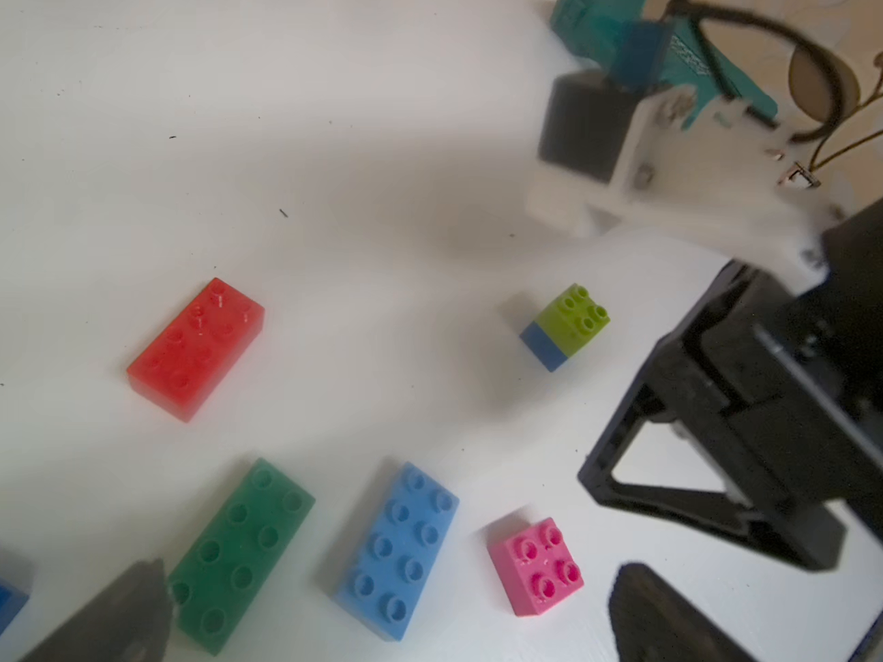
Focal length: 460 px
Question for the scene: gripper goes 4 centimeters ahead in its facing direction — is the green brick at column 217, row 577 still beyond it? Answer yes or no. Yes
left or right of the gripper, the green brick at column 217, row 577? left
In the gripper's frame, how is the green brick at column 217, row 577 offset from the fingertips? 6.6 centimeters left, 7.2 centimeters down and 5.4 centimeters forward
